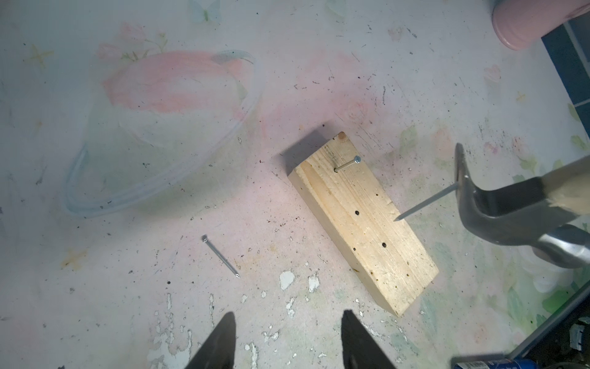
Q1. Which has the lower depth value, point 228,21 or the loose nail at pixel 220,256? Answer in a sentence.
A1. The loose nail at pixel 220,256 is nearer the lens.

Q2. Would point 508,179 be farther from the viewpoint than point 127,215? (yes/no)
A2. yes

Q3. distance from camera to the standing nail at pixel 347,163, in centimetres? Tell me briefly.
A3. Roughly 24.0cm.

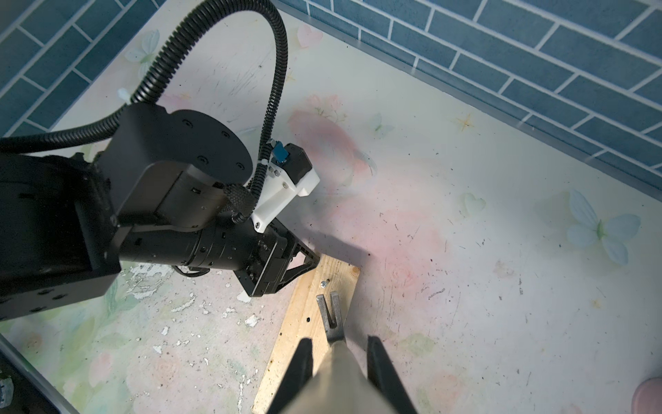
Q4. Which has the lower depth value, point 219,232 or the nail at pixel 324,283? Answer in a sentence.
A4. Point 219,232 is nearer the lens.

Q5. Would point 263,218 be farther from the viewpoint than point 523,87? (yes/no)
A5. no

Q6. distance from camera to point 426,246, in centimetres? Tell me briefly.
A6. Roughly 36.5cm.

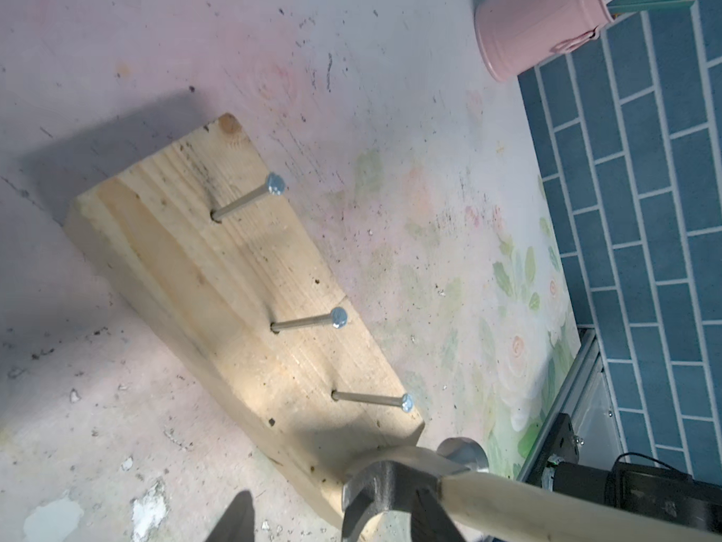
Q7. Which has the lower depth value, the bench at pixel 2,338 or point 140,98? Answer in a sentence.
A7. The bench at pixel 2,338 is nearer the lens.

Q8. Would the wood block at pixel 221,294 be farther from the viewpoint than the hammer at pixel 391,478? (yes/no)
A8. no

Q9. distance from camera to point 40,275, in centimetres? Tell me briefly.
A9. Roughly 13.2cm.

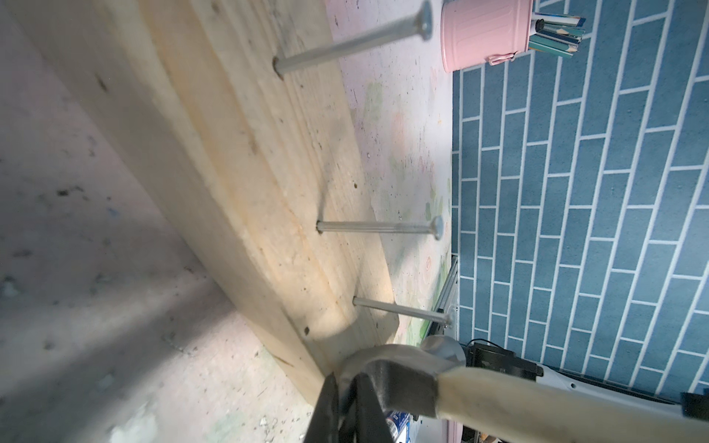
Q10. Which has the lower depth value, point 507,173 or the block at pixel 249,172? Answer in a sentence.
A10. The block at pixel 249,172 is nearer the lens.

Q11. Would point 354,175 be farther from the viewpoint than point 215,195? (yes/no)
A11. yes

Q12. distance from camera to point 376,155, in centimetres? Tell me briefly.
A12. Roughly 22.8cm.

